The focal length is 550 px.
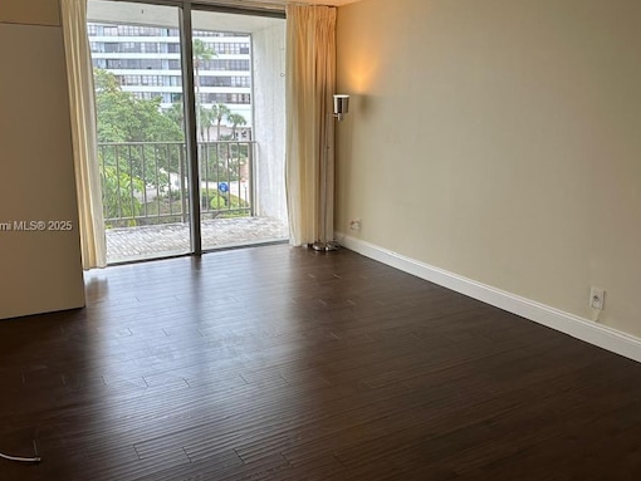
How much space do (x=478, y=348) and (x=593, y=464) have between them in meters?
1.11

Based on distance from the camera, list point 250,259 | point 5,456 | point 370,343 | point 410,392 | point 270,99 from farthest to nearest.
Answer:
point 270,99 > point 250,259 > point 370,343 > point 410,392 > point 5,456

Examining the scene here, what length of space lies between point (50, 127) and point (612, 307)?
3.68 meters

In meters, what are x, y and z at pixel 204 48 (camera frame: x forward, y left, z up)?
(5.58, 1.19, 1.96)

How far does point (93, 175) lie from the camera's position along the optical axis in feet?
14.6

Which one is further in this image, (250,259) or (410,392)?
(250,259)

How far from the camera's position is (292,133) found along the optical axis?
5.42m

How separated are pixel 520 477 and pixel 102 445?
5.52 ft

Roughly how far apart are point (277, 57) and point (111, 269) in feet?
9.55

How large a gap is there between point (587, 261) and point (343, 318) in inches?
61.3

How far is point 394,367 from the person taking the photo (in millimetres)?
3046

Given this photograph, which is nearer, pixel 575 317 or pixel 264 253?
pixel 575 317

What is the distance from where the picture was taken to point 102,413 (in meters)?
2.55

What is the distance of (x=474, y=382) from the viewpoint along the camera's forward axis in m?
2.89

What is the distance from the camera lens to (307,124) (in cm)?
544

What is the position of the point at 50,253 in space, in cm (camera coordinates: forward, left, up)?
(377, 185, -9)

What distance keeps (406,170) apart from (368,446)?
2.89 m

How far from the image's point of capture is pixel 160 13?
496 cm

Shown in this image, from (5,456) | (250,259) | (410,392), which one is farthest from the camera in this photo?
(250,259)

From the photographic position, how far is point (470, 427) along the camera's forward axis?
2.48m

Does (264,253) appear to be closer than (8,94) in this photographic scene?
No

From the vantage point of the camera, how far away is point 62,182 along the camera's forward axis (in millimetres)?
3712

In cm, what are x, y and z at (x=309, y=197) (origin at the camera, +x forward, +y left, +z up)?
(562, 11, 44)
